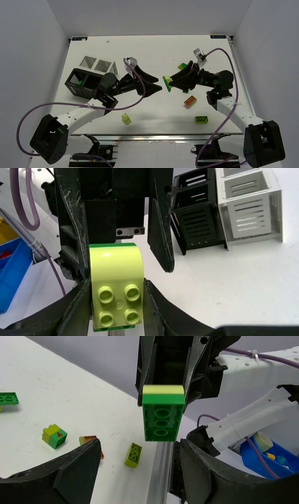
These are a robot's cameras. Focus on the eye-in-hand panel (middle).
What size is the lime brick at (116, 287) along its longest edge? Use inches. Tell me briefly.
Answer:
I make the lime brick at (116, 287) about 2 inches.
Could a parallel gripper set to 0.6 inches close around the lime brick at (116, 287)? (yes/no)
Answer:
No
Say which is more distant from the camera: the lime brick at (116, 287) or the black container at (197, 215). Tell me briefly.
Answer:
The black container sits farther back.
